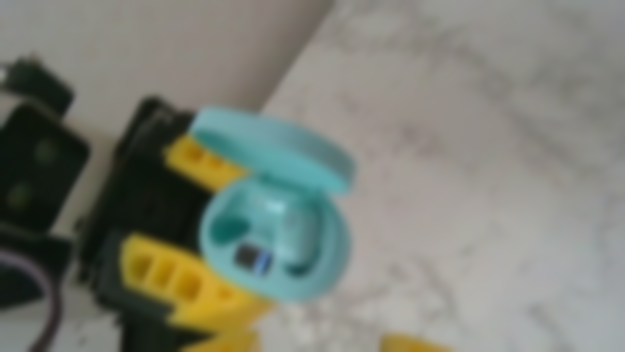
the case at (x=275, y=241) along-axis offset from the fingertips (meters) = 0.049
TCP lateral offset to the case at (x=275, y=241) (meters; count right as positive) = -0.016
